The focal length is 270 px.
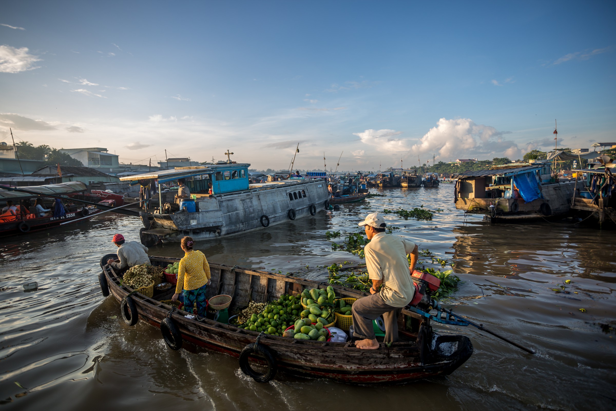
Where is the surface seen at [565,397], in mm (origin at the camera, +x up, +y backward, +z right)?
(-2884, -4117, 3864)

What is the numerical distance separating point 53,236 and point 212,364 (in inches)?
752

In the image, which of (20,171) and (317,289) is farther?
(20,171)

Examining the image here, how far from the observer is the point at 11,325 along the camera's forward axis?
6961 mm

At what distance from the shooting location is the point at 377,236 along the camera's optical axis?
409 cm

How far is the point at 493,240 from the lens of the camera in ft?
46.6

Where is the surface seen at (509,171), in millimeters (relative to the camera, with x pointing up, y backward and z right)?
(2149, -17438, 12802)

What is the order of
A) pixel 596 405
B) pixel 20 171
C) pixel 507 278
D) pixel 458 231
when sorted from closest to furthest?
pixel 596 405
pixel 507 278
pixel 458 231
pixel 20 171

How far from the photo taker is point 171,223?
47.1ft

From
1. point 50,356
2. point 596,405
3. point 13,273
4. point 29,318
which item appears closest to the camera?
point 596,405

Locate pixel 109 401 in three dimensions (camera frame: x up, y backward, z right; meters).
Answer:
(-3.24, -4.54, -3.28)

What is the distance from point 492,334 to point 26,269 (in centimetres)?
1620

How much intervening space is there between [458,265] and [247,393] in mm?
8825

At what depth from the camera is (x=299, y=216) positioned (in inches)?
922

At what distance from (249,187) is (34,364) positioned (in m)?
14.5

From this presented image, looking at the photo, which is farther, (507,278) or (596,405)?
(507,278)

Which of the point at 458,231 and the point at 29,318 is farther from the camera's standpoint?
the point at 458,231

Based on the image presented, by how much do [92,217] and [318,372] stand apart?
28429 millimetres

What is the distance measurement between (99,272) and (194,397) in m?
8.85

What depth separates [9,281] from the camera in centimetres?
1005

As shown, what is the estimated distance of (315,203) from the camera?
26422 millimetres

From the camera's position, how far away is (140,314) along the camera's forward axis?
6586 mm

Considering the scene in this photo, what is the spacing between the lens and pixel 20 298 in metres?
8.53
